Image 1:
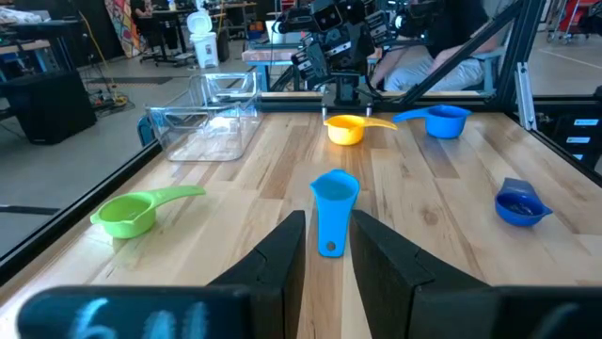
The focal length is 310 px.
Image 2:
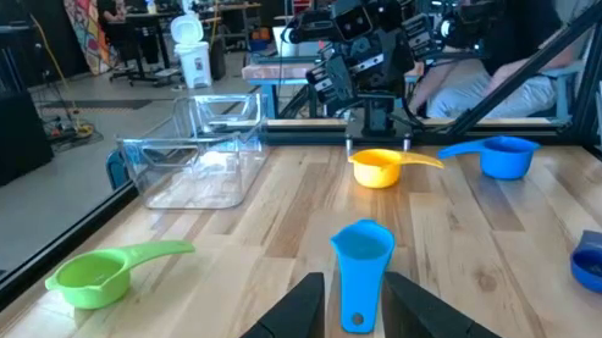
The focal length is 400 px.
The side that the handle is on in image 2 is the left.
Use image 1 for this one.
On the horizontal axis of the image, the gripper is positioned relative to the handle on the right.
